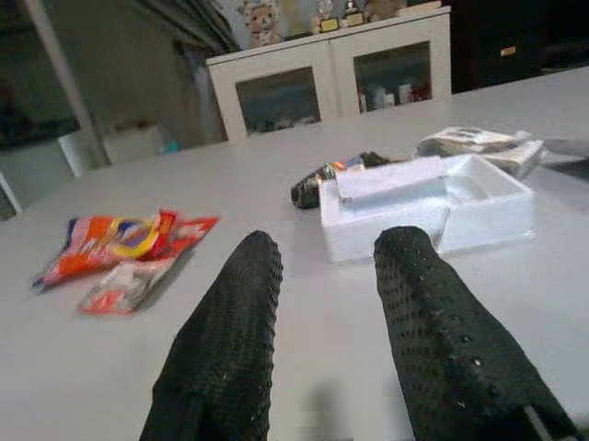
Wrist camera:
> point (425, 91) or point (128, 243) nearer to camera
Point (128, 243)
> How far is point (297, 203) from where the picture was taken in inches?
15.4 inches
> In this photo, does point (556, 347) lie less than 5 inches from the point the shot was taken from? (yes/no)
No
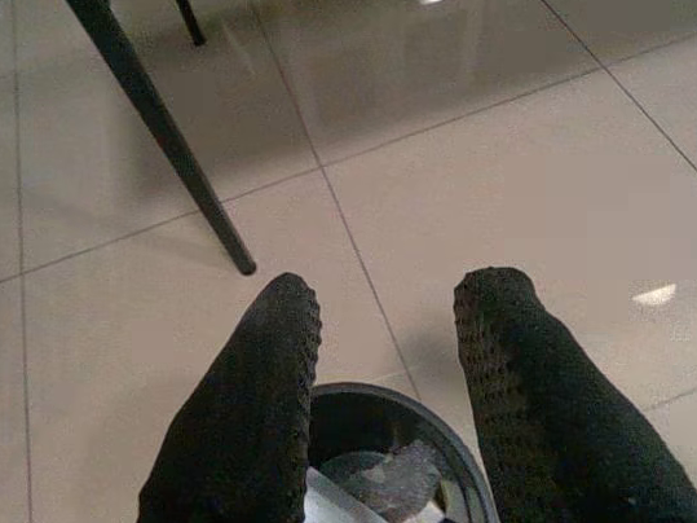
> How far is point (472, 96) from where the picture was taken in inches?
36.0 inches
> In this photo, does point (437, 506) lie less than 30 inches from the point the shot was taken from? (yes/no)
Yes
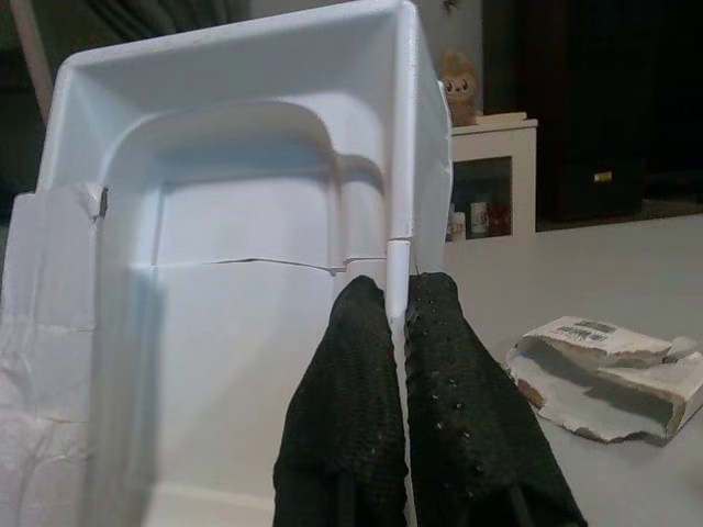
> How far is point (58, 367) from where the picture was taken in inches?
4.4 inches
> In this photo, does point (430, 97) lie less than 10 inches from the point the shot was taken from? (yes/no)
Yes
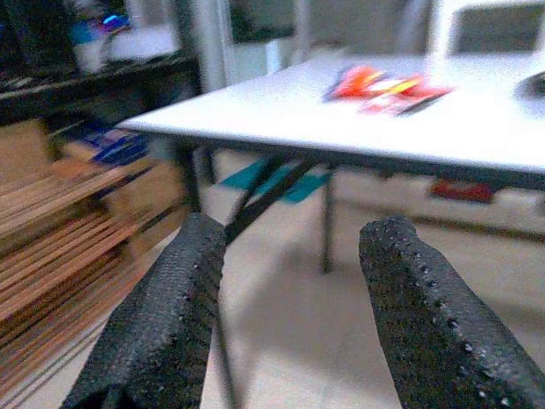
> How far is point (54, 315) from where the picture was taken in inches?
39.7 inches
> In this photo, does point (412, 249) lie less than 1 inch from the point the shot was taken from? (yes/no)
No
